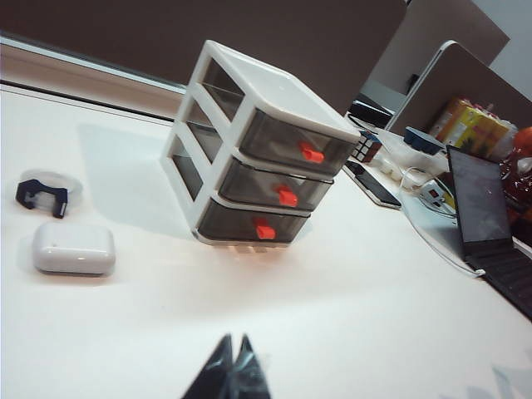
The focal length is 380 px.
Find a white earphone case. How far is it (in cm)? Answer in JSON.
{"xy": [73, 248], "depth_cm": 28.0}
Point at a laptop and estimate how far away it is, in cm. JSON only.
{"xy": [482, 215], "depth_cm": 79.2}
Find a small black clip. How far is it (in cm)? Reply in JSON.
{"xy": [40, 194], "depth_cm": 32.1}
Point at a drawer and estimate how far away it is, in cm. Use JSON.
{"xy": [258, 154], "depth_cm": 34.3}
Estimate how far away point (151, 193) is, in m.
0.419
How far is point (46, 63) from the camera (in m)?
0.560
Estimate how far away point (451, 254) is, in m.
0.699
